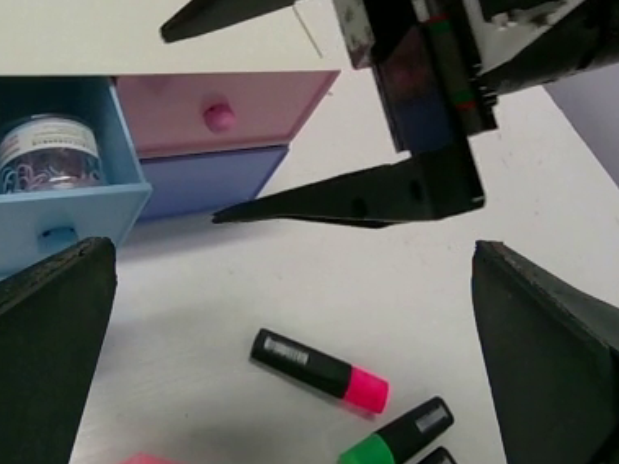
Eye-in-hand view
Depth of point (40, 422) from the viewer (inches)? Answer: Close to 4.5 inches.
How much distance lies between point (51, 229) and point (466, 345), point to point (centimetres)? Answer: That's roughly 37.3 centimetres.
